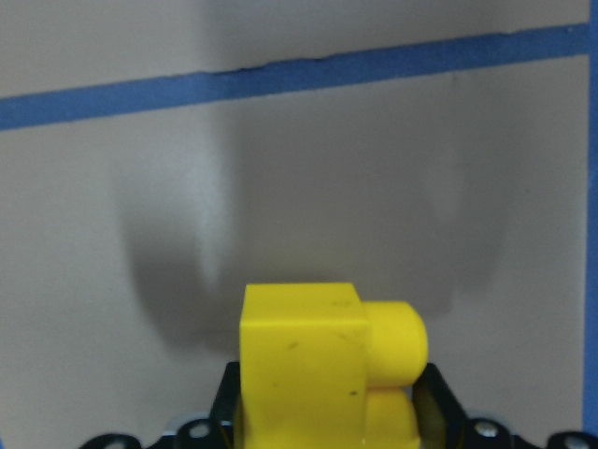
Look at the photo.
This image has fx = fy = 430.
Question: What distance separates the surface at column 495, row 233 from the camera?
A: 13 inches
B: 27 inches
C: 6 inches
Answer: C

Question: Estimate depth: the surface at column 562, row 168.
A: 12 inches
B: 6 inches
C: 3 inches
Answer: B

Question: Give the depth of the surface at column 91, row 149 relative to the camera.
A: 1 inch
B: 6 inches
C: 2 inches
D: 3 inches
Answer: B

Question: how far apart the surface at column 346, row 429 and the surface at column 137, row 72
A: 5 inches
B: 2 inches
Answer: A

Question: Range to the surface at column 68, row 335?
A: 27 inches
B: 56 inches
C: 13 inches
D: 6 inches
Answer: D

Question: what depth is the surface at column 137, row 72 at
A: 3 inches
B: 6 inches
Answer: B

